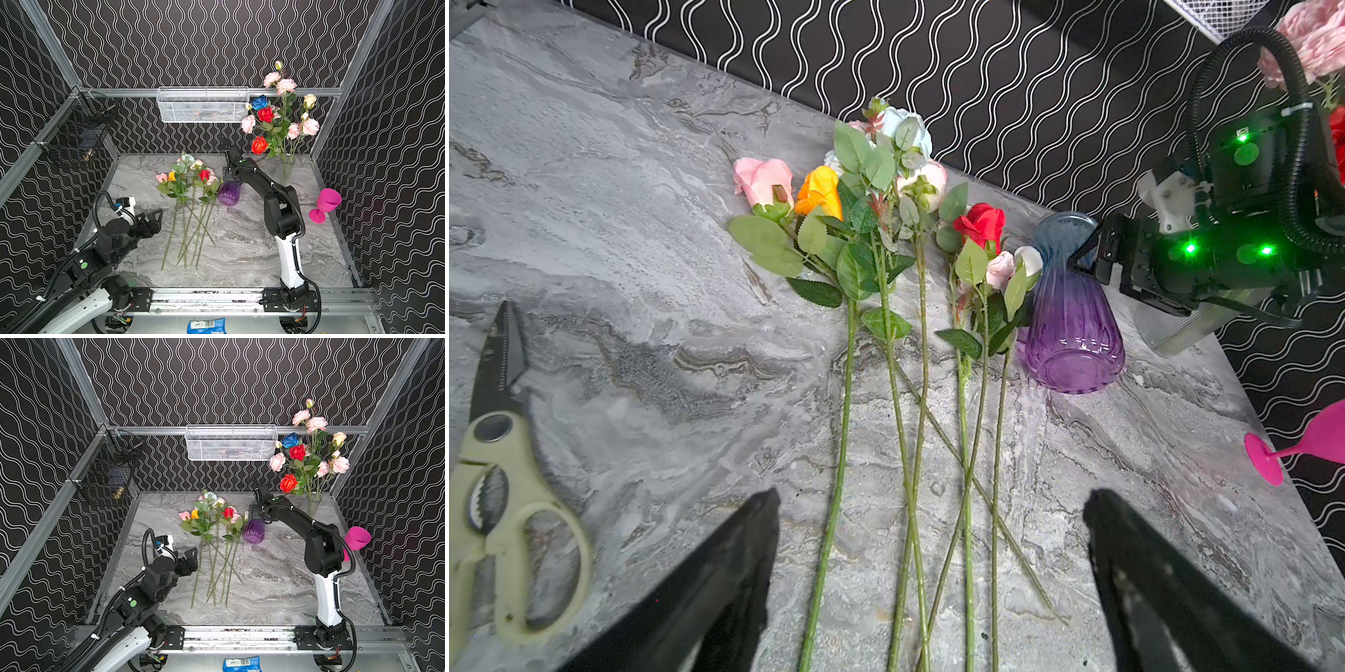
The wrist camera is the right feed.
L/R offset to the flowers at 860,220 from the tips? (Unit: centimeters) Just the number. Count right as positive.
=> -7.6
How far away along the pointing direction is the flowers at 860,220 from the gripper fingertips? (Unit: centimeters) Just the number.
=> 34.1
